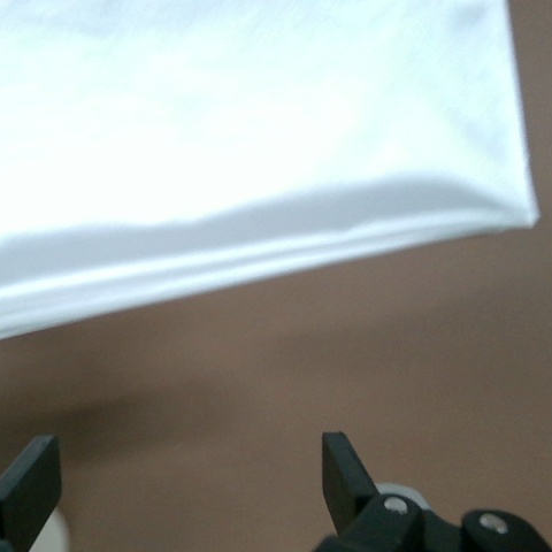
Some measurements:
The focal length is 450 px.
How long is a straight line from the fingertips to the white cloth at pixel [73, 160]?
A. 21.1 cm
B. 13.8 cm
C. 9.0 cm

A

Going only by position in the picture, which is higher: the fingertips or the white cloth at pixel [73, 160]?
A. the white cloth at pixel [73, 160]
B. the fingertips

A

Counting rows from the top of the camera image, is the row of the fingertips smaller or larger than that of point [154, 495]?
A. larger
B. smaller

B

